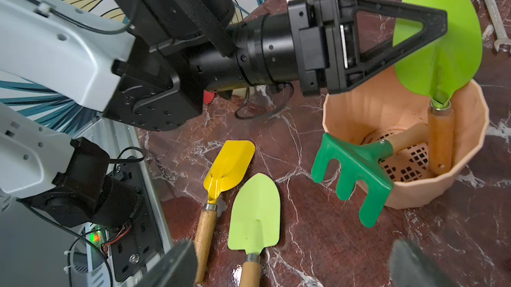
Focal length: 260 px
Query: Left of the end effector or right of it, where's the yellow scoop seen at 226,173?
Result: left
Query: Where is the lime-green spade seen at 257,204 left-right relative to the gripper fingers, and how far, in mm?
Result: left by 51
Query: Is the yellow scoop seen at 226,173 beyond where the jaws end up after a 600 millimetres advance along their pointing direction?
Result: Nope.
Query: Tell me how far into the scene the lime-green spade seen at 257,204 sits, measured from the camera. Give it in mm. Number only.
Result: 354
